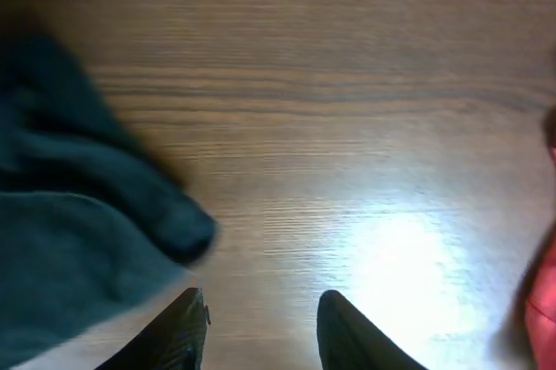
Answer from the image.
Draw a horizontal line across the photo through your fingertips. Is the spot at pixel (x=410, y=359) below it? Yes.
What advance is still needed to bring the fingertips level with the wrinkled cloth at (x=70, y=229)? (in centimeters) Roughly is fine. 13 centimeters.
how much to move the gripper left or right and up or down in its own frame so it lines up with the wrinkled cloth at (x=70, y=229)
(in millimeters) Left 136 millimeters; down 57 millimeters.
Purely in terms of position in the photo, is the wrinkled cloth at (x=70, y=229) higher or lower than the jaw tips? Higher.
